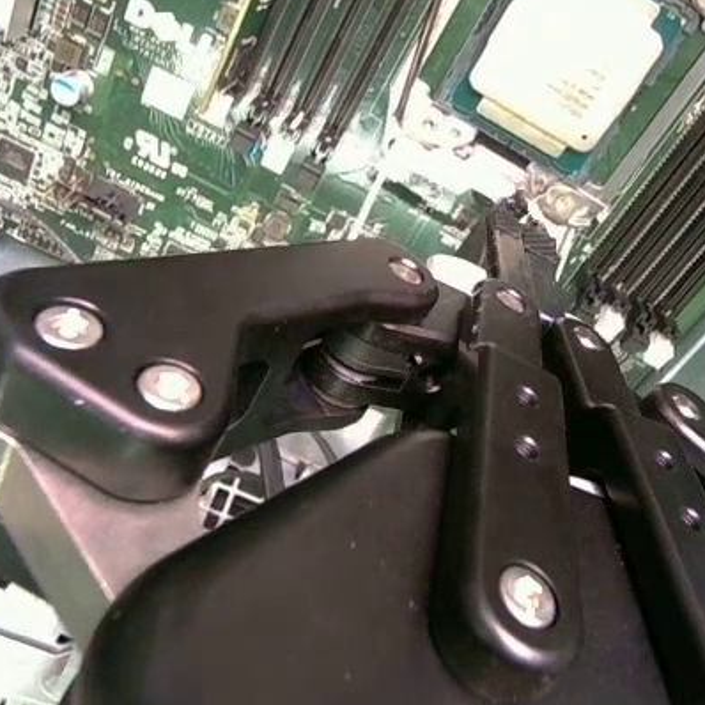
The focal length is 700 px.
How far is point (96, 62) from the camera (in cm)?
20.3
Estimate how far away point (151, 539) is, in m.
0.065
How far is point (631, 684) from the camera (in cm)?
6.8
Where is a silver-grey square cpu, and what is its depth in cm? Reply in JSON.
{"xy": [573, 57], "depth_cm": 19.1}
